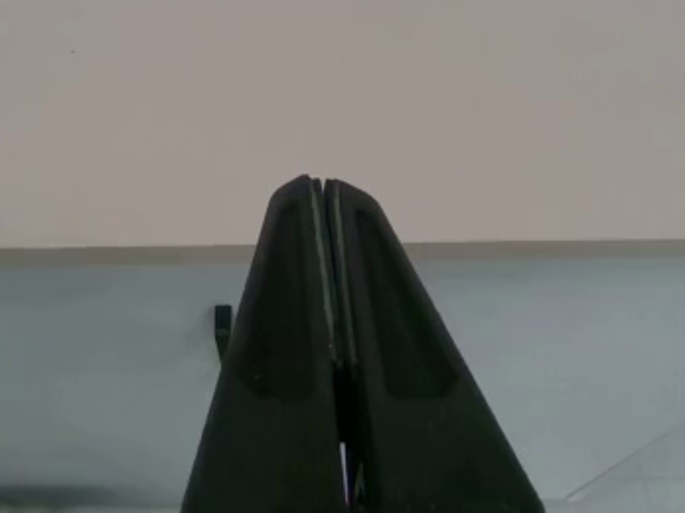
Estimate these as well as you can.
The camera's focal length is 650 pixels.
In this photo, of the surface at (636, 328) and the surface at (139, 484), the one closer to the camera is the surface at (636, 328).
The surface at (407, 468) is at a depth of 7.2 cm.
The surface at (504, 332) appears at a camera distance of 44.2 cm.
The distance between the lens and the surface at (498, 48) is 43.1 cm.
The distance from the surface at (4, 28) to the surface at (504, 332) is 39.4 cm.
